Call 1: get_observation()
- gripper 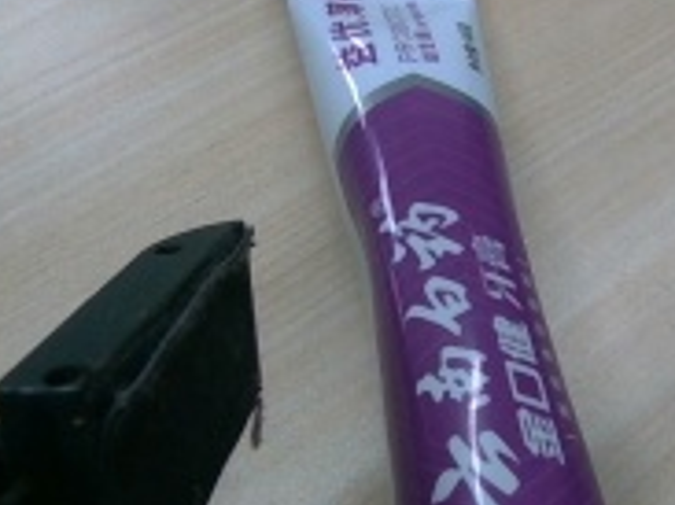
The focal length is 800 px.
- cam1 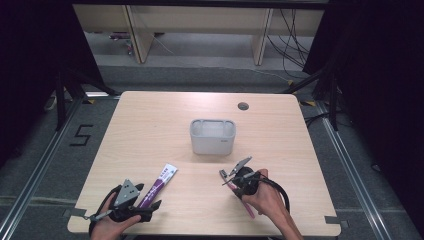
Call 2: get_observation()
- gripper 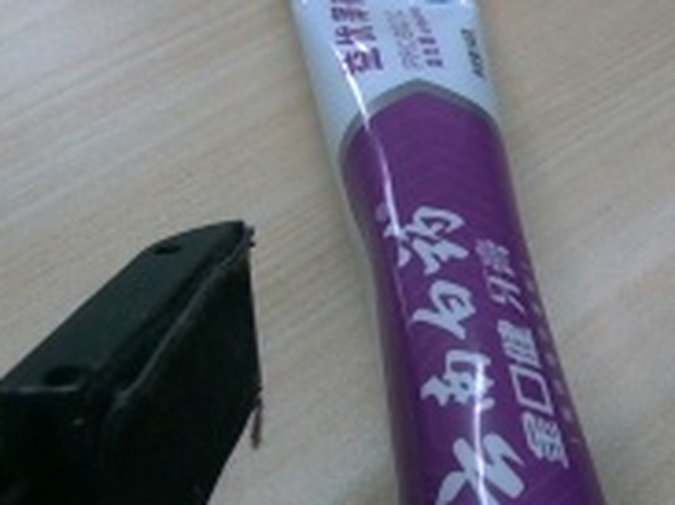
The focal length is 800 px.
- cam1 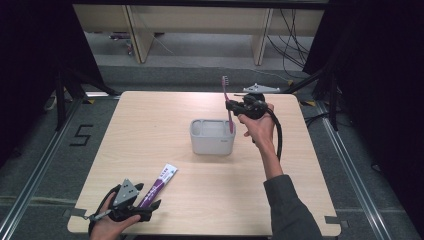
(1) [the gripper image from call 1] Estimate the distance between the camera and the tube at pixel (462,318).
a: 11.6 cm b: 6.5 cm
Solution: a
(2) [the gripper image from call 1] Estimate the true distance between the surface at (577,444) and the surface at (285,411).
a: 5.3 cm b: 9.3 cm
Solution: a
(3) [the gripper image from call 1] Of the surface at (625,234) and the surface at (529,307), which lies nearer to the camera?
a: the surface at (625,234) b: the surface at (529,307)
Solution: b
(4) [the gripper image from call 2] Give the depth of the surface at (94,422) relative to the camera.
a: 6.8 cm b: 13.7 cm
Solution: a
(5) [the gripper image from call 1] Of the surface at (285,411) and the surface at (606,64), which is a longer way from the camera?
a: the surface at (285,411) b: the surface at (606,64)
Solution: b
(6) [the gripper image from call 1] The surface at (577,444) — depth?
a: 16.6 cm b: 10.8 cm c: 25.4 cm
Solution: b
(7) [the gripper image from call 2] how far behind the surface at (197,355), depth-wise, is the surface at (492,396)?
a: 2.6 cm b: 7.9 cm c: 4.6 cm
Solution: a
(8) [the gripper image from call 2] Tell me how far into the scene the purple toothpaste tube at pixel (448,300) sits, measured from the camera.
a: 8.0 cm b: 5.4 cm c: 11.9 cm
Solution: c
